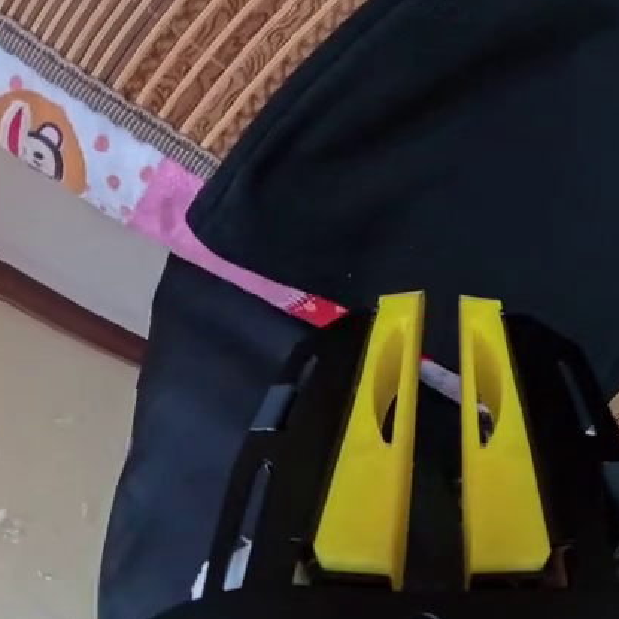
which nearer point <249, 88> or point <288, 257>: point <249, 88>
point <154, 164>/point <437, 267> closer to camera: point <154, 164>
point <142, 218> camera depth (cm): 25
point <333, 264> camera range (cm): 26
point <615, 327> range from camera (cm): 33
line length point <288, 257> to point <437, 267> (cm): 10
